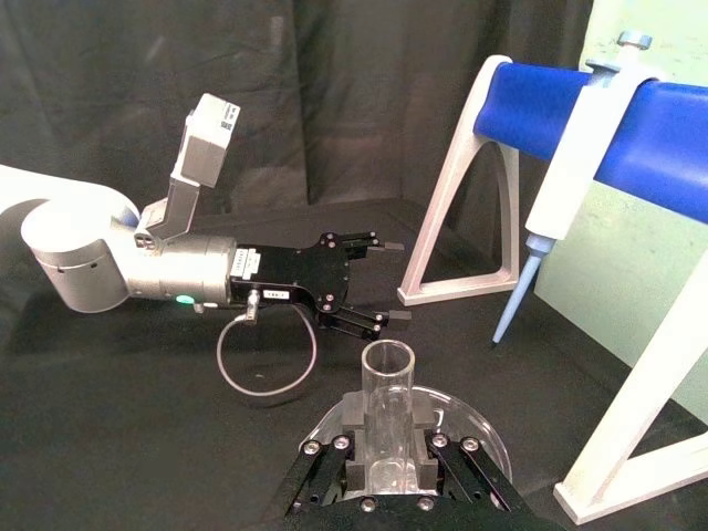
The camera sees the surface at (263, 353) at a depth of 44.3cm.
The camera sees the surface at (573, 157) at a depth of 29.2cm.
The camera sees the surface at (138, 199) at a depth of 72.1cm.
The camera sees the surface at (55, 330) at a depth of 46.6cm.
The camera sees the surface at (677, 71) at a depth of 62.2cm.
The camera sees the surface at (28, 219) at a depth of 31.8cm.
